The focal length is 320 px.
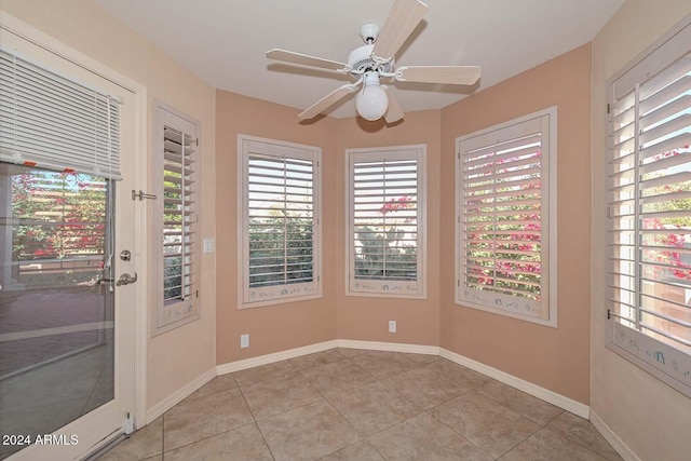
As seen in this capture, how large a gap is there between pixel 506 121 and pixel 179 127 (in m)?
2.71

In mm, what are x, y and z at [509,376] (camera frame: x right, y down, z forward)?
(1415, 1261, 2734)

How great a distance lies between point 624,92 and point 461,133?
139 cm

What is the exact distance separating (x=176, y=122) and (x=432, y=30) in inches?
77.7

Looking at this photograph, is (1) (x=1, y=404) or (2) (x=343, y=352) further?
(2) (x=343, y=352)

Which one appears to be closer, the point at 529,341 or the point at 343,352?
the point at 529,341

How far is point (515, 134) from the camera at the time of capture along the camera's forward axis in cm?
265

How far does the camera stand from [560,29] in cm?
205

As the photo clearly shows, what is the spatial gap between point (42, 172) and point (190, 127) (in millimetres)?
1157

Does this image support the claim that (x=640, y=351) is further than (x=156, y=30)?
No

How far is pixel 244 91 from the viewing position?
2955 millimetres

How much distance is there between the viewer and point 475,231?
9.80 ft

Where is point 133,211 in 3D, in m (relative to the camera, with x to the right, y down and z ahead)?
(-1.42, -0.13, 2.11)

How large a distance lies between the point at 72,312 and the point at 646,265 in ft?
10.3

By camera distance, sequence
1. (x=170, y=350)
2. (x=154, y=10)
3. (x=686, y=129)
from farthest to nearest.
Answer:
1. (x=170, y=350)
2. (x=154, y=10)
3. (x=686, y=129)

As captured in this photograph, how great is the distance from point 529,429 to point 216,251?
9.22 feet

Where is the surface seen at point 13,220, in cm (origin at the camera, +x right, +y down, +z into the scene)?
(-162, -5, 154)

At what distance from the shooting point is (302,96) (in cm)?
305

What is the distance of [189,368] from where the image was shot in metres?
2.61

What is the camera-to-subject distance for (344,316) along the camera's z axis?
11.9 ft

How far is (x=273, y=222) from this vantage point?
126 inches

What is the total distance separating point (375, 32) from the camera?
1.91 m

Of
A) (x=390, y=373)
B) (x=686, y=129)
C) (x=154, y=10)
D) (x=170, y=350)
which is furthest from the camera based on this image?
(x=390, y=373)
